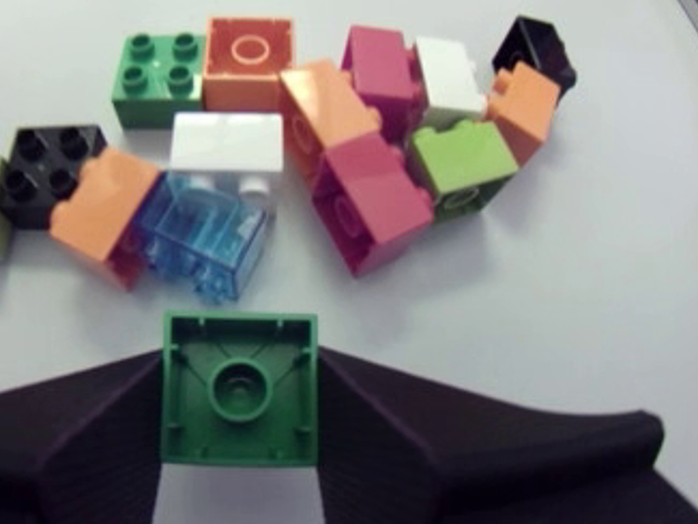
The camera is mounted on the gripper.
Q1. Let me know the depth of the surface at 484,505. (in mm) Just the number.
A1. 42

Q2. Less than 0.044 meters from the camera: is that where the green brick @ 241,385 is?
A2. nope

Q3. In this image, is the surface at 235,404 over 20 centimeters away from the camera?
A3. nope

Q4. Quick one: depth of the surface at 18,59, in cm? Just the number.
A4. 16.2

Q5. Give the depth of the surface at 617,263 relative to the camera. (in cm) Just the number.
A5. 18.4

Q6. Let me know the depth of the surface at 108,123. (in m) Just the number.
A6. 0.160

